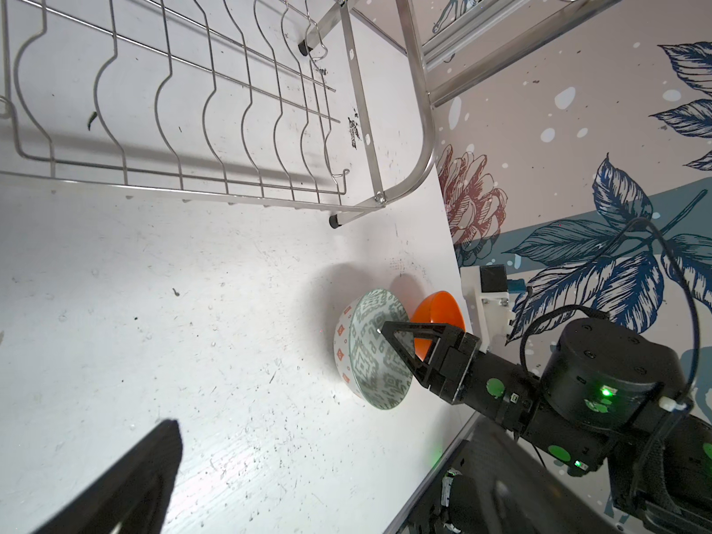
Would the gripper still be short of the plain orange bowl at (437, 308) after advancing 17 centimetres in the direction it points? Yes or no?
Yes
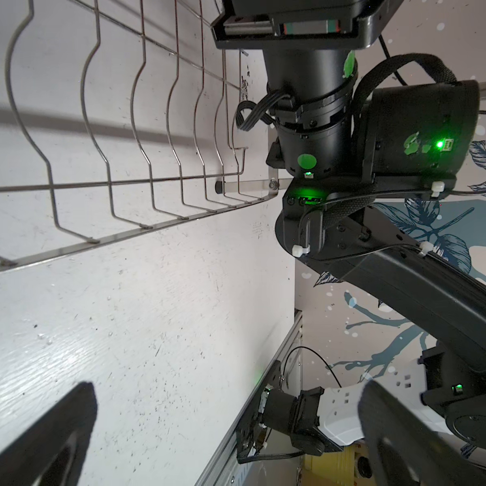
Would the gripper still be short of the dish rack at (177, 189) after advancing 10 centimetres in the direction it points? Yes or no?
Yes
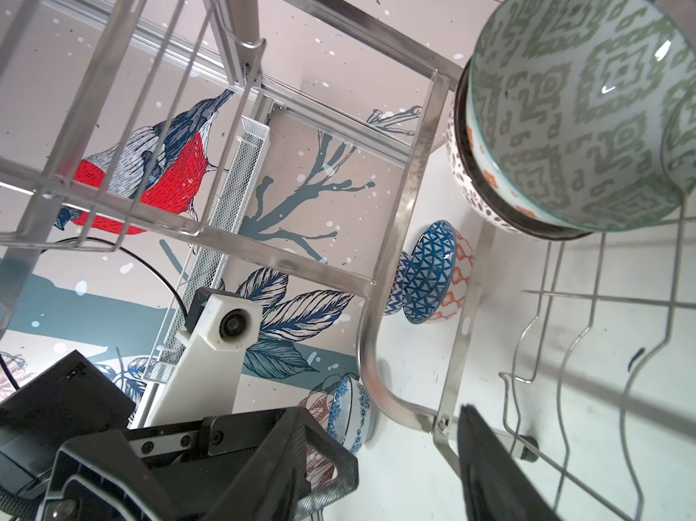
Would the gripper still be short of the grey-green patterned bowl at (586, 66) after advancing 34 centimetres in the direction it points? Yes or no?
No
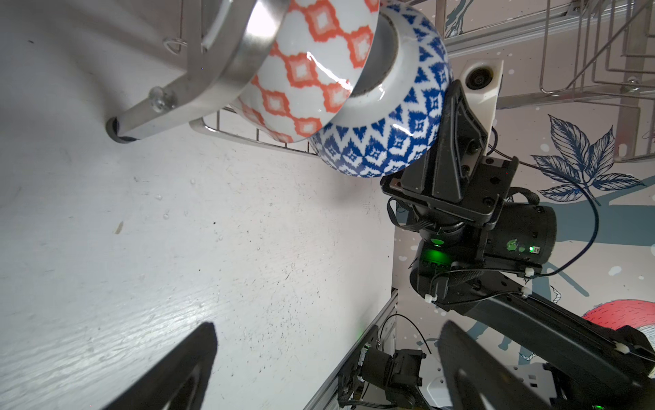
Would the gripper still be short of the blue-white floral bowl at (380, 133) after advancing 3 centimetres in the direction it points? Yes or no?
Yes
